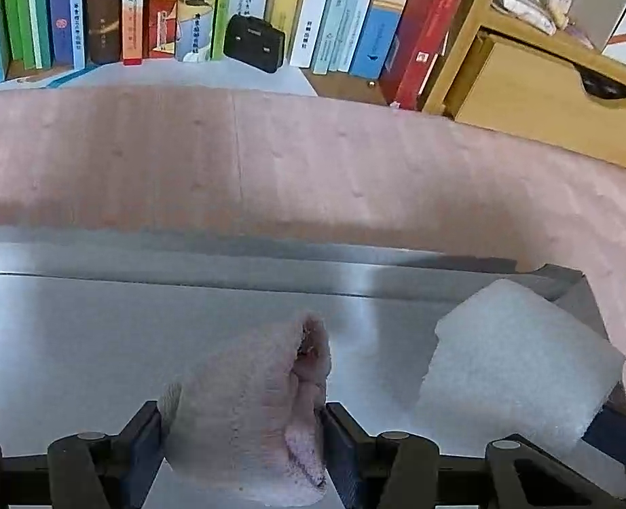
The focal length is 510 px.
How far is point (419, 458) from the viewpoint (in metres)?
0.089

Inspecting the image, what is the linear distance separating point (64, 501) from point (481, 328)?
0.138 m

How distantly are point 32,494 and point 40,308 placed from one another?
0.124 metres

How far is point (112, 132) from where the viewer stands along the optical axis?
0.851ft

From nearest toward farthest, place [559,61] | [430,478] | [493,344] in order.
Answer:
1. [430,478]
2. [493,344]
3. [559,61]

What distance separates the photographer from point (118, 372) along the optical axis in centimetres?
18.0

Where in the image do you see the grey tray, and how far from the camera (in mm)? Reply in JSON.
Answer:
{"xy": [32, 338], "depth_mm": 177}

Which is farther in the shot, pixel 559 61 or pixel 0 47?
pixel 559 61

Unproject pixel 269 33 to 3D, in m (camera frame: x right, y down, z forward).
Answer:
(-0.026, -0.149, 0.319)

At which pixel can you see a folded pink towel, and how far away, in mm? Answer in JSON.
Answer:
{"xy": [250, 406], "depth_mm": 119}

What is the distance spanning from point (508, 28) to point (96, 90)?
0.262 m

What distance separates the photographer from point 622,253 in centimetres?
31.6

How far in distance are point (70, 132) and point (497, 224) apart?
9.89 inches

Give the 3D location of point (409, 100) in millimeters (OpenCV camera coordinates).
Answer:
(68, -107, 338)

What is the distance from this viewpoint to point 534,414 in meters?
0.147

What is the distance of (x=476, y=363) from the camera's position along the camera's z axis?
0.159 metres

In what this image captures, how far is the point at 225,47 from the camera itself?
0.325m

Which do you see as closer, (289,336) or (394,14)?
(289,336)

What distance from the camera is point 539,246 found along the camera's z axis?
0.958 feet
